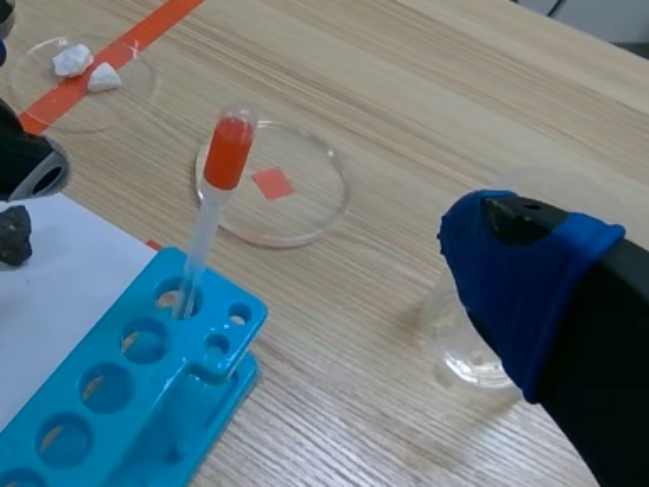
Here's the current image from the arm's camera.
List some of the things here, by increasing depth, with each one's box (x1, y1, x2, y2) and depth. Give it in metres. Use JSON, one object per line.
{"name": "plastic pipette", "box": [174, 103, 256, 320], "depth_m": 0.195}
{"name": "clear petri dish", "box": [194, 120, 351, 248], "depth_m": 0.392}
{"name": "white rock", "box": [88, 62, 121, 93], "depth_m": 0.413}
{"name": "white rock", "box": [52, 44, 93, 78], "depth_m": 0.415}
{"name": "clear petri dish", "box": [5, 35, 157, 135], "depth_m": 0.420}

